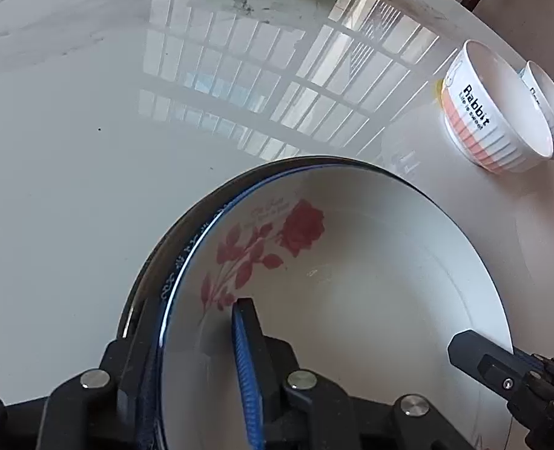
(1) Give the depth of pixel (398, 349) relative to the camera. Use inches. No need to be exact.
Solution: 7 in
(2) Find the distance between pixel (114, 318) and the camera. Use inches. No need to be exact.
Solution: 6 in
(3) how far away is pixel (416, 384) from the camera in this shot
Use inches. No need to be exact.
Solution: 7 in
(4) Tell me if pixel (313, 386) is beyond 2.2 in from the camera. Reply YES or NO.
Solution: YES
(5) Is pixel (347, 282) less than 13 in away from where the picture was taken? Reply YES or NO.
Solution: YES
